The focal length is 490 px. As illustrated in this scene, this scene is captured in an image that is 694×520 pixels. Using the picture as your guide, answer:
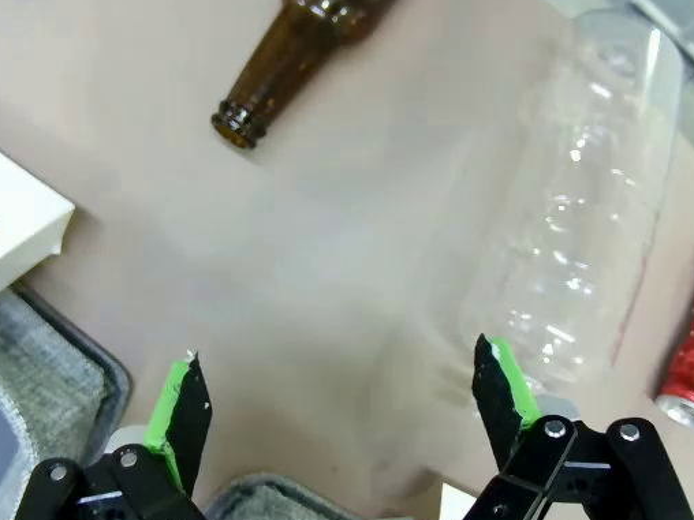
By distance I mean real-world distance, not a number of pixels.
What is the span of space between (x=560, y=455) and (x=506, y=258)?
186 millimetres

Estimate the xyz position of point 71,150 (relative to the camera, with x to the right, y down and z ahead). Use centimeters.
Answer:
(-14.7, -5.8, 23.5)

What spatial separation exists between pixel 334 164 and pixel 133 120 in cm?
11.1

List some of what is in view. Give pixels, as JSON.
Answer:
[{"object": "clear plastic bottle", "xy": [578, 236]}]

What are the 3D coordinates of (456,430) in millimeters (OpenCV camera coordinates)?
(61, 94, 260)

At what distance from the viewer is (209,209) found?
0.25 metres

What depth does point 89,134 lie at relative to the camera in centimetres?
23.7

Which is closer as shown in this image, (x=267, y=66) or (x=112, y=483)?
(x=112, y=483)

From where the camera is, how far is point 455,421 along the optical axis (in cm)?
26.1

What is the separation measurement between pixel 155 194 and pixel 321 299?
10.2 centimetres

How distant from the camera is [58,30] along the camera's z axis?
0.773 feet

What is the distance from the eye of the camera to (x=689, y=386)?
256 mm

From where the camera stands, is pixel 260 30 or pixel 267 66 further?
pixel 260 30

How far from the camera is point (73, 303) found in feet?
0.76

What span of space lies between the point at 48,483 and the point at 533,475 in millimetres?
101

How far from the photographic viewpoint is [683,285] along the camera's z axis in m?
0.29

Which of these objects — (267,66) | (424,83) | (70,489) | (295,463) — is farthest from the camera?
(424,83)

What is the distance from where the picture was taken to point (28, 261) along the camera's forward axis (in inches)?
7.59
